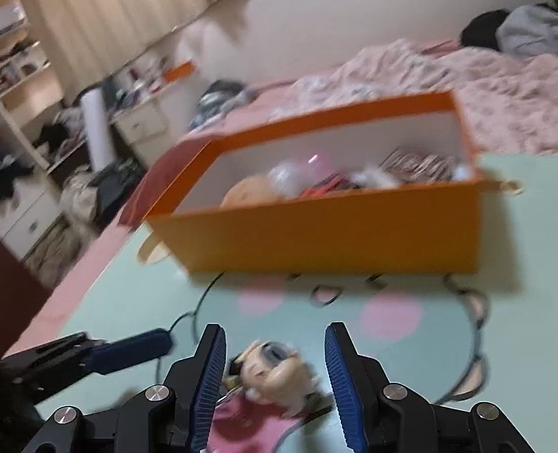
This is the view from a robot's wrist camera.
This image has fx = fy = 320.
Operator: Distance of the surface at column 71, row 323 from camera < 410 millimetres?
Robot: yes
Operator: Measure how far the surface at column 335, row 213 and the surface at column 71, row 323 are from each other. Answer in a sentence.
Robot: That's roughly 324 millimetres.
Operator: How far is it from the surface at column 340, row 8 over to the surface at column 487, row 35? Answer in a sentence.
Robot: The distance is about 649 millimetres.
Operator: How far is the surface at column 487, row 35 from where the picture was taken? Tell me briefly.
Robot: Maybe 833 millimetres.
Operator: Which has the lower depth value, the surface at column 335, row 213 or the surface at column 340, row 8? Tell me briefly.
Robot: The surface at column 335, row 213.
